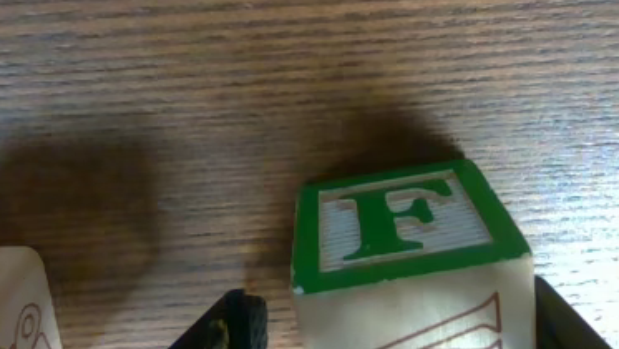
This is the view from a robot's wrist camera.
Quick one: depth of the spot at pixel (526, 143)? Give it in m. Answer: 0.089 m
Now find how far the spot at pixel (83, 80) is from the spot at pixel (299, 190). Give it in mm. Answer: 38 mm
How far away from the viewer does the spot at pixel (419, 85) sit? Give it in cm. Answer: 8.6 cm
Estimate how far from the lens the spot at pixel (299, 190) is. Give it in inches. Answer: 3.6 in
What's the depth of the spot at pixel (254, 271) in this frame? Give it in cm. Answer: 10.1 cm
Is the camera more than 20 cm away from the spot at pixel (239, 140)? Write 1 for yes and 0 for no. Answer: 0
